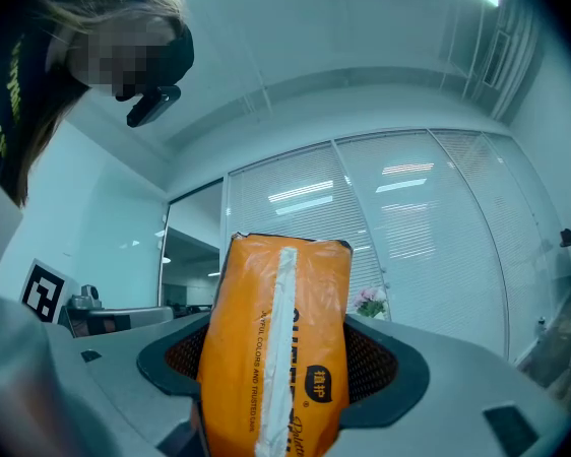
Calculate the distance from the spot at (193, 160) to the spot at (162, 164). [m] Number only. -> 0.68
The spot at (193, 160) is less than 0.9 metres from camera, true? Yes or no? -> No.
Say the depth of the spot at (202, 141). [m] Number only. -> 1.86
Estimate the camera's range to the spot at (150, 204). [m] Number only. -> 1.35
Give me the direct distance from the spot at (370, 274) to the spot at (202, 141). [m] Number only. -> 2.48
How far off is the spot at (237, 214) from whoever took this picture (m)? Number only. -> 1.27
